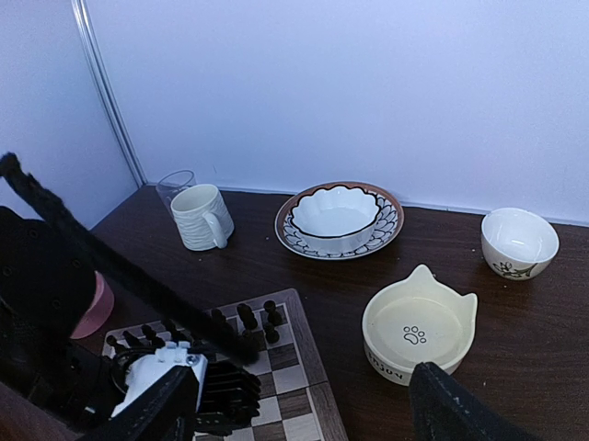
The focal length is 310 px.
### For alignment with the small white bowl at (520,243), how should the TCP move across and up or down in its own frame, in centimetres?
right 32.5, then down 10.0

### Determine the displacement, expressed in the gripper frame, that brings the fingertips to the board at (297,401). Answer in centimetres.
left 0.4, then down 19.0, then forward 11.4

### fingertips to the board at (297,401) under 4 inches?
No.

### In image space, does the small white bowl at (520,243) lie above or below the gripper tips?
Above.

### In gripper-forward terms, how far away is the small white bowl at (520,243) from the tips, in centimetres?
27.4

